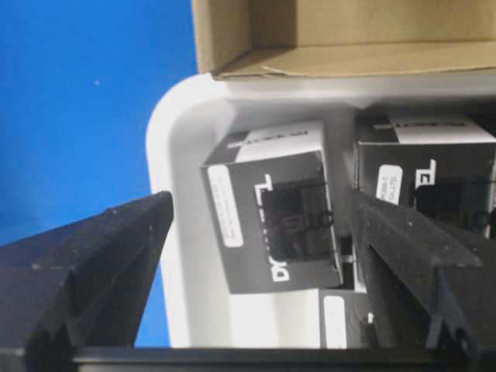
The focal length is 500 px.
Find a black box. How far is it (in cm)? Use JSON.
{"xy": [266, 174], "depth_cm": 19.5}
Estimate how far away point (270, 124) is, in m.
0.233
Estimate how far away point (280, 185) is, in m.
0.195
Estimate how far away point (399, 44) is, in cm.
22.4
